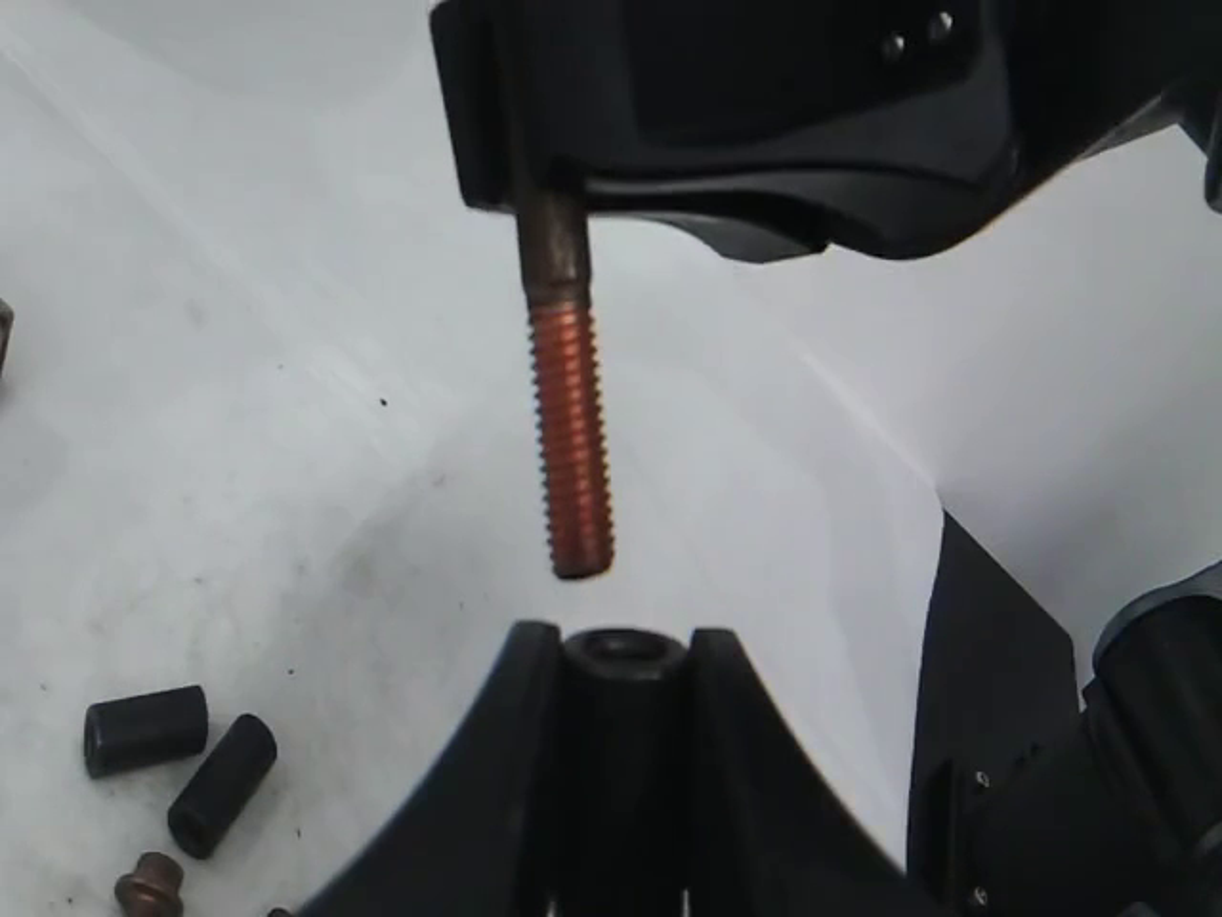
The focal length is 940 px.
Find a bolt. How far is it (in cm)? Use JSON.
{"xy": [575, 440], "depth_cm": 10.4}
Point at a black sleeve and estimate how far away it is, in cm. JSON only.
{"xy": [627, 658], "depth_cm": 10.7}
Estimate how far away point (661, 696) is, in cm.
10.2
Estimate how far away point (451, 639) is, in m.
0.33
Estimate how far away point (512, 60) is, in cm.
10.1
